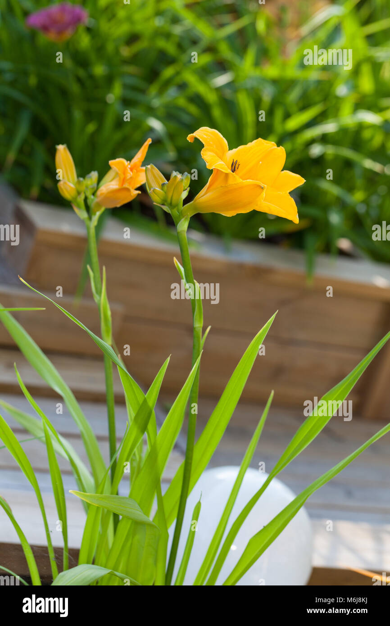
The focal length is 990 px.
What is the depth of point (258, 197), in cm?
66.1
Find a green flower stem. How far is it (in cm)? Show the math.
Pixel: (192, 399)
Edges: (168, 584), (185, 223)
Size in the image = √((185 - 168)² + (584 - 223)²) = 361 px
True size ≈ 25.6 cm
Depth = focal length · true size / size in the image = 990 · 25.6 / 361 = 70.2 cm
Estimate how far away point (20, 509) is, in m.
0.982
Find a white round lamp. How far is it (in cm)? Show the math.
Pixel: (267, 506)
Edges: (188, 496), (311, 566)
Size in the image = √((311 - 188)² + (566 - 496)²) = 142 px
True size ≈ 12.6 cm
Depth = focal length · true size / size in the image = 990 · 12.6 / 142 = 87.8 cm
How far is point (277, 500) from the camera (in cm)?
89.8
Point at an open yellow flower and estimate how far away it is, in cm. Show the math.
Pixel: (244, 178)
Edges: (188, 139), (295, 205)
Size in the image = √((295 - 188)² + (205 - 139)²) = 126 px
True size ≈ 8.6 cm
Depth = focal length · true size / size in the image = 990 · 8.6 / 126 = 67.6 cm
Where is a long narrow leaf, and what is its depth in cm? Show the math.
Pixel: (215, 424)
Edges: (168, 525), (274, 313)
Size in the image = √((274 - 168)² + (525 - 313)²) = 237 px
True size ≈ 17.8 cm
Depth = focal length · true size / size in the image = 990 · 17.8 / 237 = 74.4 cm
